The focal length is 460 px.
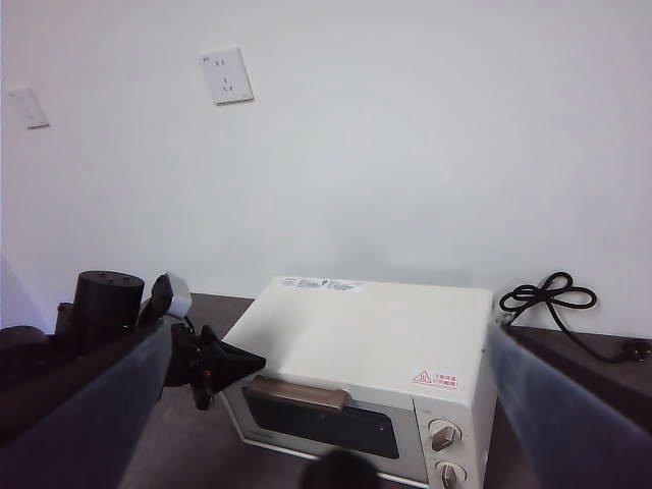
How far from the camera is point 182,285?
519mm

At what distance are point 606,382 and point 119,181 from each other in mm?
1153

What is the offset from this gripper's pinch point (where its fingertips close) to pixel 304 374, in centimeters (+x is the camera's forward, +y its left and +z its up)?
(45.5, 3.9, -13.6)

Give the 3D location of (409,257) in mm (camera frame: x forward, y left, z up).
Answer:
(885, -145, -28)

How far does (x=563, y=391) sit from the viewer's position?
0.318 feet

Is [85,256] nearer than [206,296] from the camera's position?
No

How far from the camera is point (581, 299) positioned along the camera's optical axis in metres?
0.787

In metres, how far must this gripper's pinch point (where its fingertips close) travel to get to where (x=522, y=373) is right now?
0.046

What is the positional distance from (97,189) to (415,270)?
0.798 m

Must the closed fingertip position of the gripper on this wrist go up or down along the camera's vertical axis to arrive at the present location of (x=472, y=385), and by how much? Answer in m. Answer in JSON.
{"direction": "down", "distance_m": 0.128}

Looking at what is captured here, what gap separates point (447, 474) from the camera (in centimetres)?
55.2

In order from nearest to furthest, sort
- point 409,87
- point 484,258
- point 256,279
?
1. point 409,87
2. point 484,258
3. point 256,279

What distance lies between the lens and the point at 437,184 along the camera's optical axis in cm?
78.5

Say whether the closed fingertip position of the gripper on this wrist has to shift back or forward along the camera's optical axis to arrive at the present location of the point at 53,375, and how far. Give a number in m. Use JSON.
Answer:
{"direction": "back", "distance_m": 0.031}

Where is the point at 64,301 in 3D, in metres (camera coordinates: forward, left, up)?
(1.461, 0.853, -0.185)

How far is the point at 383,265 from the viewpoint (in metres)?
0.920

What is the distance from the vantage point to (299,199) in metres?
0.916

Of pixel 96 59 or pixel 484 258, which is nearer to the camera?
pixel 484 258

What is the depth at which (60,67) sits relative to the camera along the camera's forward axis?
970 millimetres

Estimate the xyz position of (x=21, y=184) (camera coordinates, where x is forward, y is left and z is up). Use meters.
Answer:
(1.234, 0.837, 0.155)

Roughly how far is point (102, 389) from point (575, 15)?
68.9cm

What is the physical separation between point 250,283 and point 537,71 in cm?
74.8

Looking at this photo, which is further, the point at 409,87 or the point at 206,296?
the point at 206,296

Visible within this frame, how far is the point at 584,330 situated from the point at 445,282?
252 millimetres

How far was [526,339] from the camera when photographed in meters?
0.117

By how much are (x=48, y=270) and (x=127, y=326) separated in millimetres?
1156

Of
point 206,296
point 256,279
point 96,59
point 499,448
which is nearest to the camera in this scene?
point 499,448
